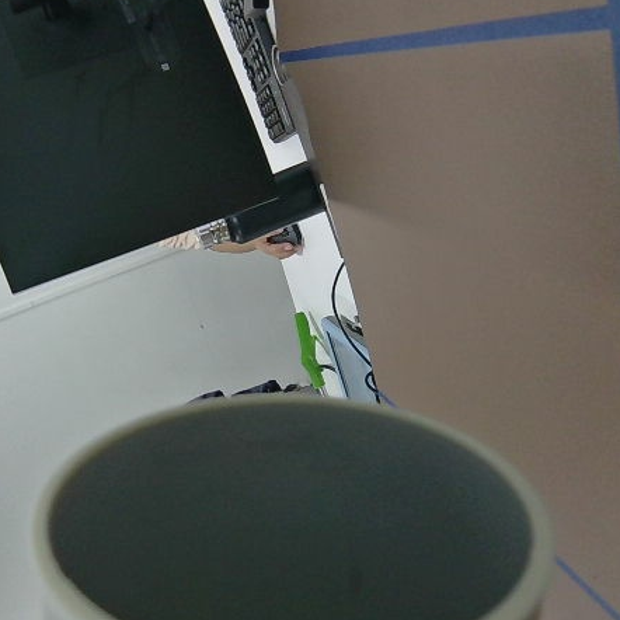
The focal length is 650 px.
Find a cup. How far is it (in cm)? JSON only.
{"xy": [268, 525], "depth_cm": 15.1}
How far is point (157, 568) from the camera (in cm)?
14.0
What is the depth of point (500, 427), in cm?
51.9
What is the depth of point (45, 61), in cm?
70.4
